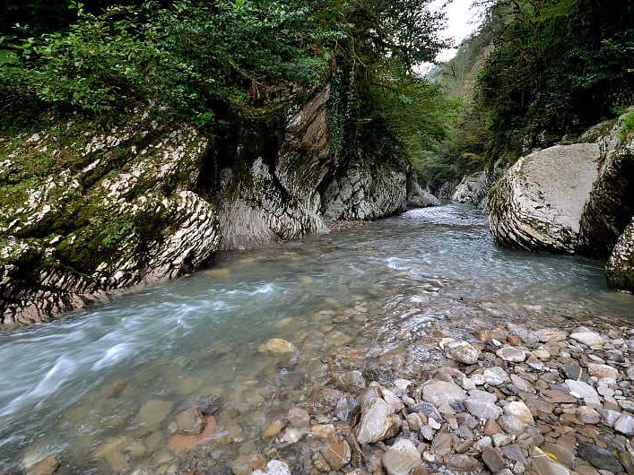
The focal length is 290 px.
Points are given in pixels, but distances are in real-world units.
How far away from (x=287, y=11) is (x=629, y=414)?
768cm

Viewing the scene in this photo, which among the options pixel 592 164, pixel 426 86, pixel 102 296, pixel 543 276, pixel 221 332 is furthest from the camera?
pixel 426 86

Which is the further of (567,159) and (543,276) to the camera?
(567,159)

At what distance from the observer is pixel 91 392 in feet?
7.24

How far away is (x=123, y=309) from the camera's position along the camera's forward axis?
146 inches

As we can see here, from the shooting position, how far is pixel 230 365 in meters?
2.53

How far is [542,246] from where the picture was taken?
19.9 feet

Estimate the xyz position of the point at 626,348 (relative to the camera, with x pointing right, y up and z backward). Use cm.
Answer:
(254, -91, -247)

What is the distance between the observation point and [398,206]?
17163 mm

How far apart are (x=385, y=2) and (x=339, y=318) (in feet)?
38.3

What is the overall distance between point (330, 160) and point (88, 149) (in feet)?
26.0

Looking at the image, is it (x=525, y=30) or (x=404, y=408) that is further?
(x=525, y=30)

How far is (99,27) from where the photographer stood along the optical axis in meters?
4.04

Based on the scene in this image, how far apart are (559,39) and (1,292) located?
14549 millimetres

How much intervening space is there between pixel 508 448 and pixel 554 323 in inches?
82.0

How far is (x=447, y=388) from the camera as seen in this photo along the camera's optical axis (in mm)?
2048

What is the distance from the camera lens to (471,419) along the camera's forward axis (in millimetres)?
1768

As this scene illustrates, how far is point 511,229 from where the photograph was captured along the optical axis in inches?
257

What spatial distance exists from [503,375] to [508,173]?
6.35 meters

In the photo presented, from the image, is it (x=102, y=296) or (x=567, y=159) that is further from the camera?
(x=567, y=159)

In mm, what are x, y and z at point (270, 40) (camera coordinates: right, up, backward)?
(-1041, 4347, -6316)

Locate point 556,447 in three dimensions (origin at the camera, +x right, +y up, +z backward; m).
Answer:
(1.25, -1.10, -1.56)

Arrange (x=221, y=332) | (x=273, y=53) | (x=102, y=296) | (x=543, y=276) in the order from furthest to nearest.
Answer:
(x=273, y=53), (x=543, y=276), (x=102, y=296), (x=221, y=332)
